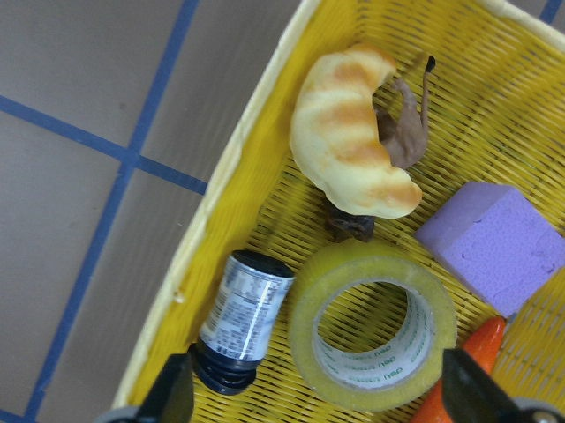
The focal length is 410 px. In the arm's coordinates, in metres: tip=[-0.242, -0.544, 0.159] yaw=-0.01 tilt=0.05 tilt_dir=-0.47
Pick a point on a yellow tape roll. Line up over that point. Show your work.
Yellow tape roll: at (309, 303)
Going straight down, the gripper lands at: (294, 271)
Error right in the image ≈ 0.008 m
Error up in the image ≈ -0.017 m
Image right, in the arm's axes = (cos(yaw), sin(yaw)) = (cos(-0.01), sin(-0.01)) = (1.000, -0.010)
Image up, in the arm's axes = (-sin(yaw), cos(yaw)) = (0.010, 1.000)
Move = error right * image right + error up * image up = 0.008 * (1.000, -0.010) + (-0.017) * (0.010, 1.000) = (0.008, -0.017) m
New position = tip + move = (-0.242, -0.544) + (0.008, -0.017) = (-0.234, -0.561) m
Length of the move = sqrt(0.008^2 + (-0.017)^2) = 0.019 m
Lined up already (within 0.02 m)? 0.019 < 0.02, so yes
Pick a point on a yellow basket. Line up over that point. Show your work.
Yellow basket: at (237, 167)
Going straight down, the gripper lands at: (294, 271)
Error right in the image ≈ -0.034 m
Error up in the image ≈ 0.073 m
Image right, in the arm's axes = (cos(yaw), sin(yaw)) = (cos(-0.01), sin(-0.01)) = (1.000, -0.010)
Image up, in the arm's axes = (-sin(yaw), cos(yaw)) = (0.010, 1.000)
Move = error right * image right + error up * image up = -0.034 * (1.000, -0.010) + 0.073 * (0.010, 1.000) = (-0.033, 0.073) m
New position = tip + move = (-0.242, -0.544) + (-0.033, 0.073) = (-0.275, -0.471) m
Length of the move = sqrt((-0.033)^2 + 0.073^2) = 0.080 m
Lined up already (within 0.02 m)? 0.080 >= 0.02, so no
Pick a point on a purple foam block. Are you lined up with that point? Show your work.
Purple foam block: at (491, 243)
Going straight down, the gripper lands at: (294, 271)
Error right in the image ≈ 0.124 m
Error up in the image ≈ 0.021 m
Image right, in the arm's axes = (cos(yaw), sin(yaw)) = (cos(-0.01), sin(-0.01)) = (1.000, -0.010)
Image up, in the arm's axes = (-sin(yaw), cos(yaw)) = (0.010, 1.000)
Move = error right * image right + error up * image up = 0.124 * (1.000, -0.010) + 0.021 * (0.010, 1.000) = (0.124, 0.020) m
New position = tip + move = (-0.242, -0.544) + (0.124, 0.020) = (-0.118, -0.524) m
Length of the move = sqrt(0.124^2 + 0.020^2) = 0.126 m
Lined up (within 0.02 m)? 0.126 >= 0.02, so no
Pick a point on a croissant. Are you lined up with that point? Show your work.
Croissant: at (349, 132)
Going straight down, the gripper lands at: (294, 271)
Error right in the image ≈ 0.029 m
Error up in the image ≈ 0.091 m
Image right, in the arm's axes = (cos(yaw), sin(yaw)) = (cos(-0.01), sin(-0.01)) = (1.000, -0.010)
Image up, in the arm's axes = (-sin(yaw), cos(yaw)) = (0.010, 1.000)
Move = error right * image right + error up * image up = 0.029 * (1.000, -0.010) + 0.091 * (0.010, 1.000) = (0.030, 0.091) m
New position = tip + move = (-0.242, -0.544) + (0.030, 0.091) = (-0.212, -0.453) m
Length of the move = sqrt(0.030^2 + 0.091^2) = 0.096 m
Lined up (within 0.02 m)? 0.096 >= 0.02, so no
